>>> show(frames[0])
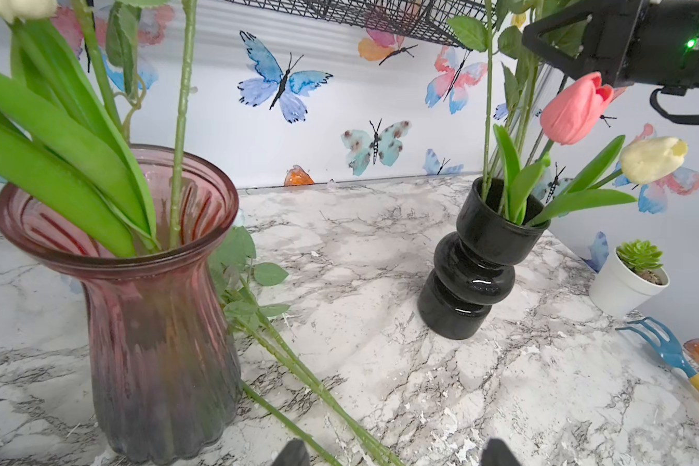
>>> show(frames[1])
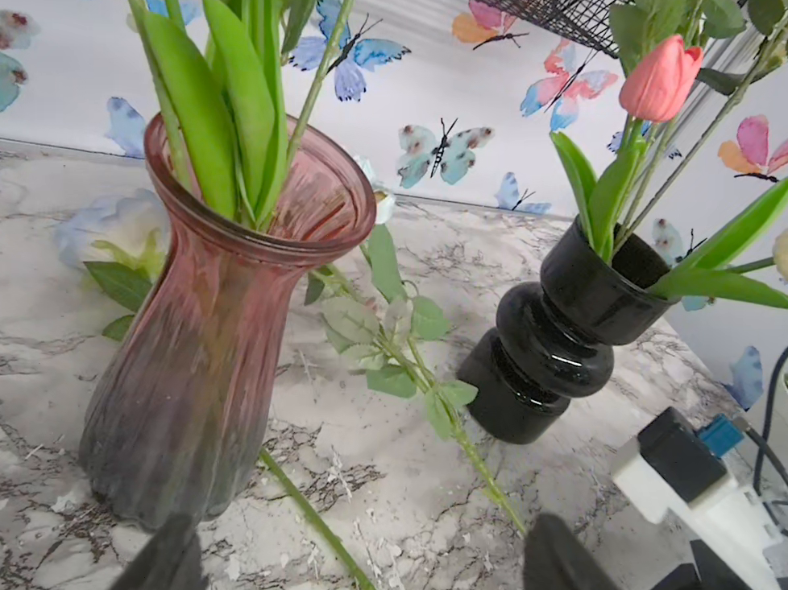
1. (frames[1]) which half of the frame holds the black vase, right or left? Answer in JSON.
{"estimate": "right"}
